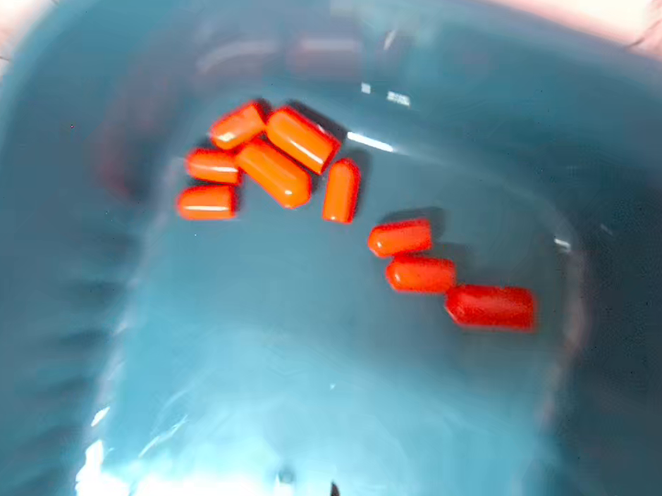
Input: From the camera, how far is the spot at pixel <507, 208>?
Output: About 14.7 centimetres
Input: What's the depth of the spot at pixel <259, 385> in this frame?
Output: About 15.6 centimetres
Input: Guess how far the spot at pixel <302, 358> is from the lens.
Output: About 15.4 centimetres
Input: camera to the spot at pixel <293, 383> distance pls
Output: About 15.4 centimetres
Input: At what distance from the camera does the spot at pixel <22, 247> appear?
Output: About 11.5 centimetres
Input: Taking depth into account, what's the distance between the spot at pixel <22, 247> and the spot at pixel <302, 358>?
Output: About 8.4 centimetres
